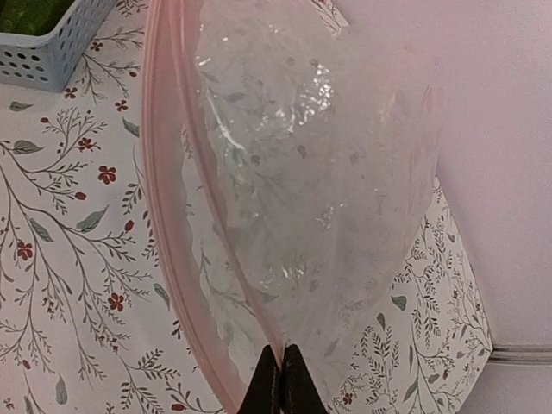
**Does the gap between the lens and the zip-top bag at (319, 172) exceed 70cm?**
Nope.

**What's nearer the camera in this picture, the spot at (450, 38) or the pink zipper at (165, 216)?**
The pink zipper at (165, 216).

**Report the depth value at the floral tablecloth at (70, 260). In cm, please.**
18.8cm.

